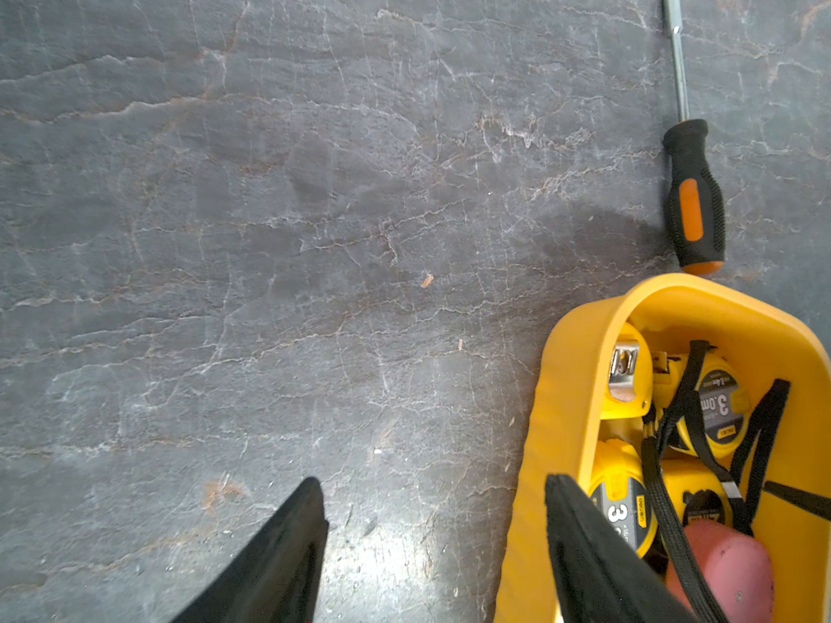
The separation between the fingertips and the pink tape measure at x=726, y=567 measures 19.8cm.
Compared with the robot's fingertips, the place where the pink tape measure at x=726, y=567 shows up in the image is lower.
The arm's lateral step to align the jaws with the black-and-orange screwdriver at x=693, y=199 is 16.8cm to the right.
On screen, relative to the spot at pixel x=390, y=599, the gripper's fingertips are higher.
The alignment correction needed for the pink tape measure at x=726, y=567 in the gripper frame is 15.6cm to the right and 11.3cm down.
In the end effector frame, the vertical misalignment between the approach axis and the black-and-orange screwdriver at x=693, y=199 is 4.2cm up.
